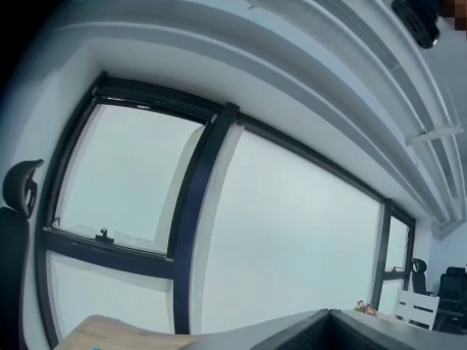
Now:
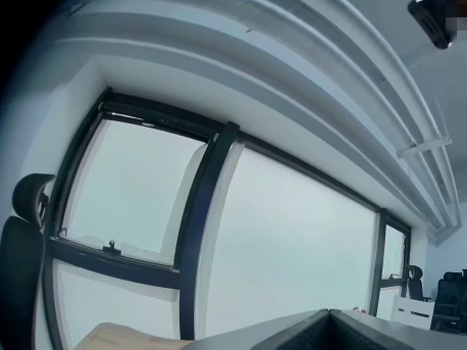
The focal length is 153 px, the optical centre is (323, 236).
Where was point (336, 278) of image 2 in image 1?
[339, 269]
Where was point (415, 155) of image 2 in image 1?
[424, 143]
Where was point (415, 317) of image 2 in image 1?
[418, 312]
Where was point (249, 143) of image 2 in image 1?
[249, 125]
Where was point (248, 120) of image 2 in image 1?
[248, 101]
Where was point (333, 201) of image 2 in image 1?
[337, 189]
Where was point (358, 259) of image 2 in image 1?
[361, 251]
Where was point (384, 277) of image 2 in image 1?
[387, 269]
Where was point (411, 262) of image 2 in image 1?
[414, 255]
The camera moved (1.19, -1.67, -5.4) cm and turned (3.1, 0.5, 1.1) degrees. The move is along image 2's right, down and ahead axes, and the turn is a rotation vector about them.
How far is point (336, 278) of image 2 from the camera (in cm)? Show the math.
Same point in image 1: (339, 269)
Lens distortion: small
With the camera's turn undone = (339, 269) rotated by (-3.1, -0.5, -1.1) degrees = (339, 277)
Parallax in x = 339 − 336 = 3 px, too small to triangulate
Depth by eye ≈ 131.4 cm
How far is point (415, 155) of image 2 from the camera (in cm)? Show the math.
Same point in image 1: (424, 143)
Lens distortion: too large to triangulate
Depth by eye ≈ 102.0 cm
